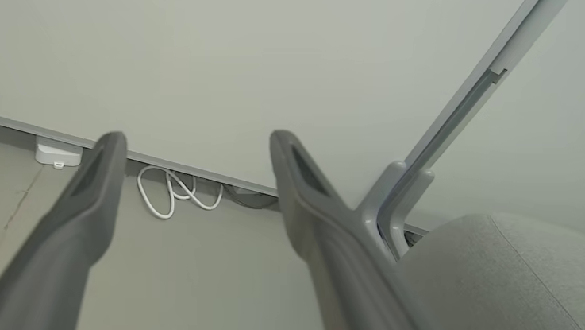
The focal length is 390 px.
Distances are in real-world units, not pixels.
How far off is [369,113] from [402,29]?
0.591ft

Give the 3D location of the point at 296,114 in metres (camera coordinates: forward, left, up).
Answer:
(0.800, -0.008, 0.104)

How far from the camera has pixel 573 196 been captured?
43.75 inches

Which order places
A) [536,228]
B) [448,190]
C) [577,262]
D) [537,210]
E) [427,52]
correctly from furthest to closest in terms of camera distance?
[537,210] > [448,190] > [427,52] > [536,228] > [577,262]

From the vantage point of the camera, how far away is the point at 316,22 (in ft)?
2.254

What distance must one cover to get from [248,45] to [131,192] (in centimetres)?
39.5

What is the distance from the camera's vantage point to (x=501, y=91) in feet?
2.849

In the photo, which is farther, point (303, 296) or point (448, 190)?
point (448, 190)

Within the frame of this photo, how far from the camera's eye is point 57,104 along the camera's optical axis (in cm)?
67.1

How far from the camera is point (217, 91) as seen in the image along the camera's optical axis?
729 mm

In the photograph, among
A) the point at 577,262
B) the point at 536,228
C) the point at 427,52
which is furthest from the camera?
the point at 427,52

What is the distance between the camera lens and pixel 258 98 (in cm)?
75.8

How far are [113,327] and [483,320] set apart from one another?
518mm

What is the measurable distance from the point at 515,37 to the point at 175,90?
0.655 meters

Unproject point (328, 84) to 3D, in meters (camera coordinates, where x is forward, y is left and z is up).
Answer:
(0.773, -0.069, 0.157)

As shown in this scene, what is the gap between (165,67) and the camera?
674mm

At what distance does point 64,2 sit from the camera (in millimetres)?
562

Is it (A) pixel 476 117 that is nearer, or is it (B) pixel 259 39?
(B) pixel 259 39

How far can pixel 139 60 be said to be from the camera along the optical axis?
654mm

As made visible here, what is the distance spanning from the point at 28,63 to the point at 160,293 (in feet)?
1.562

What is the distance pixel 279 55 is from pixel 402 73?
250 mm

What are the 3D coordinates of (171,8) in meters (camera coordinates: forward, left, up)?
(0.611, 0.202, 0.266)
